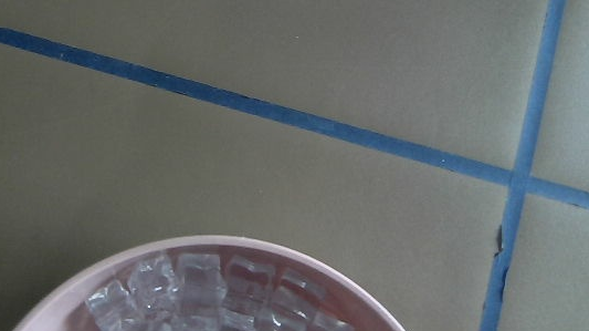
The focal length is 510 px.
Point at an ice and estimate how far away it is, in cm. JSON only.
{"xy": [115, 311], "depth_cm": 24.7}
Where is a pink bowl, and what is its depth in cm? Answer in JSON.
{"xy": [58, 324], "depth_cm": 24.1}
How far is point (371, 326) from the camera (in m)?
0.231
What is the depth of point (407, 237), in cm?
30.4
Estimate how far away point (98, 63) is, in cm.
31.5
